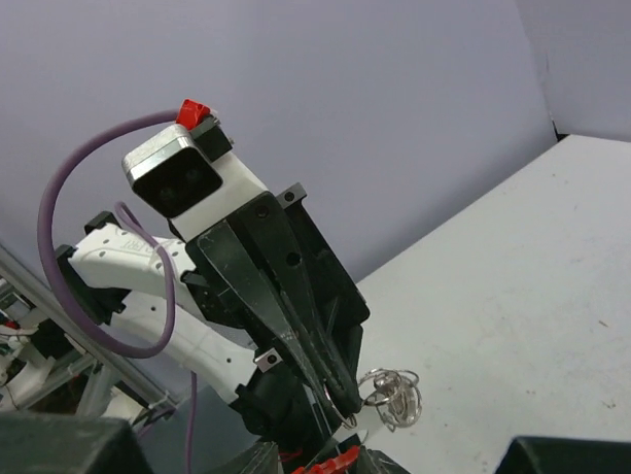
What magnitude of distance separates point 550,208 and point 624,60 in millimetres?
245

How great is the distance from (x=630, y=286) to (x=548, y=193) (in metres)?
0.235

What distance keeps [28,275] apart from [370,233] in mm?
568

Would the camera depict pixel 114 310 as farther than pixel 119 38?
No

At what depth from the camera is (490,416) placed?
0.471 meters

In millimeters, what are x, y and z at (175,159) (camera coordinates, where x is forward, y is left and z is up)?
(206, 71, 40)

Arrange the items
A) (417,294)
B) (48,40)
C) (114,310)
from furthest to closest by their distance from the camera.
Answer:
(417,294)
(48,40)
(114,310)

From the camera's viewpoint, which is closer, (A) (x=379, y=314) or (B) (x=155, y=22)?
(B) (x=155, y=22)

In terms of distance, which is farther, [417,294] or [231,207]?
[417,294]

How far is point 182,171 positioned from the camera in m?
0.211

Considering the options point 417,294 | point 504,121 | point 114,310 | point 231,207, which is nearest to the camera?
point 231,207

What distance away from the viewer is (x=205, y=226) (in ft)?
0.725

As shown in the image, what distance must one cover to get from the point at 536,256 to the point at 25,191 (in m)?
0.763

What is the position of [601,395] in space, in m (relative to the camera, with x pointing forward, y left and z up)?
(0.426, -0.304, -0.168)

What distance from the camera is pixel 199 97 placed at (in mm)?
601

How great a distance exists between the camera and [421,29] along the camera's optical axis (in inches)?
26.16

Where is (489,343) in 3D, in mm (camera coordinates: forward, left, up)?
(539, -233, -142)

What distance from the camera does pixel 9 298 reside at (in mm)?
750

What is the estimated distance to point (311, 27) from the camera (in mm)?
607

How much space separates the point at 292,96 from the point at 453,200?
379 mm

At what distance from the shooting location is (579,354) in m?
0.467

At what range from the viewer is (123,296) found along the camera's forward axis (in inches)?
18.81

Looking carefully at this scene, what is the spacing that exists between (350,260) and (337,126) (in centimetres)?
25.7
